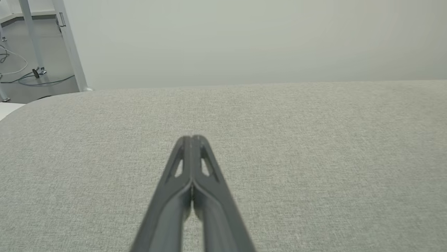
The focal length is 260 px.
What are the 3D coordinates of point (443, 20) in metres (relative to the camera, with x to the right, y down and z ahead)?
(0.531, -0.257, 0.680)

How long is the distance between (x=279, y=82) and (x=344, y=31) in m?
0.193

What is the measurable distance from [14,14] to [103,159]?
10.362ft

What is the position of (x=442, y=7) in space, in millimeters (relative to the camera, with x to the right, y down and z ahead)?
(515, -281, 662)

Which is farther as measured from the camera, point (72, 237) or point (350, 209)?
point (350, 209)

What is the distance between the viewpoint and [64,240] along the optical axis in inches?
8.33

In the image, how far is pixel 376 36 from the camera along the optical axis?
2.269 ft

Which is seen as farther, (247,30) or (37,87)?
(37,87)

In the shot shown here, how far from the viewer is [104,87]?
28.64 inches

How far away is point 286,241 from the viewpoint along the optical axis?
22.8cm

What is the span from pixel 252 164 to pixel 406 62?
26.14 inches

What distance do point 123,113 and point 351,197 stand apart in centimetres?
31.4

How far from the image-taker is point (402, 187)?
11.12 inches

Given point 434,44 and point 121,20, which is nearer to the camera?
point 121,20

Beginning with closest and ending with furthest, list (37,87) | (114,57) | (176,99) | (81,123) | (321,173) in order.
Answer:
1. (321,173)
2. (81,123)
3. (176,99)
4. (114,57)
5. (37,87)

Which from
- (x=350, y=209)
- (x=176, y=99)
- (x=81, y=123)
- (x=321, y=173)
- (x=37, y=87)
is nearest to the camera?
(x=350, y=209)

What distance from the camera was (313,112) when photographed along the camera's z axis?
395 millimetres

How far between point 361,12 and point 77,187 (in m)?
0.714

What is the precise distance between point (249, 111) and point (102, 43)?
491mm

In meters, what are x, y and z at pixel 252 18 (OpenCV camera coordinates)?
(0.069, -0.266, 0.643)

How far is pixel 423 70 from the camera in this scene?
0.755 meters

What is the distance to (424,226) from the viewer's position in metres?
0.248

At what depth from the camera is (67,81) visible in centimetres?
136.5
